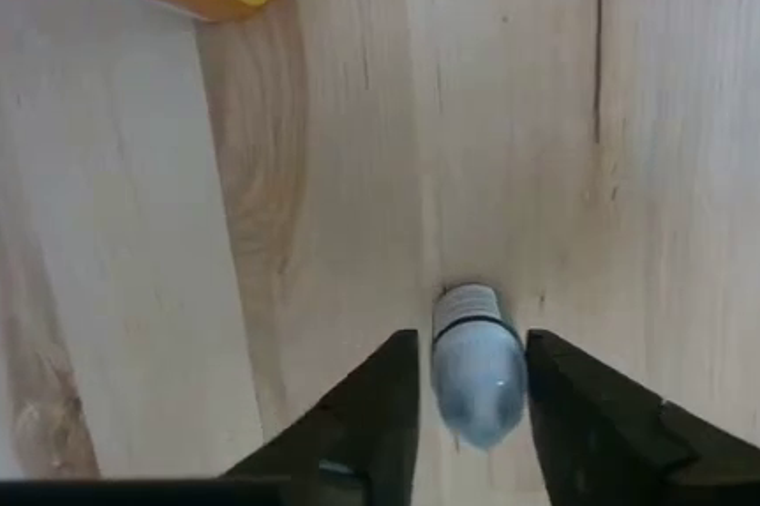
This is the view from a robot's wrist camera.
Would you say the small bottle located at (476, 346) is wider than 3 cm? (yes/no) no
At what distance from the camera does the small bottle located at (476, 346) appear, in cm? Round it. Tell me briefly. 10 cm, roughly.
